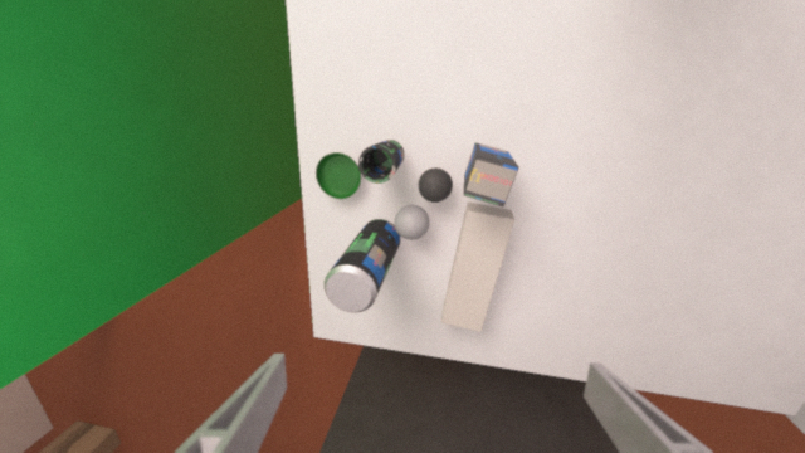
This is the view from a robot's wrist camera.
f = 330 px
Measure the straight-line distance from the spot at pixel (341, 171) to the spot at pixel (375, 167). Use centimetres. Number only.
5.9
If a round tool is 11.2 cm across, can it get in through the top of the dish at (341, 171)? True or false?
false
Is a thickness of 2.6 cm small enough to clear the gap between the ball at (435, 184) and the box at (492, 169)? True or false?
false
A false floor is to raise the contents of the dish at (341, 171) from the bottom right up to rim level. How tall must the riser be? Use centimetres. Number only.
1.1
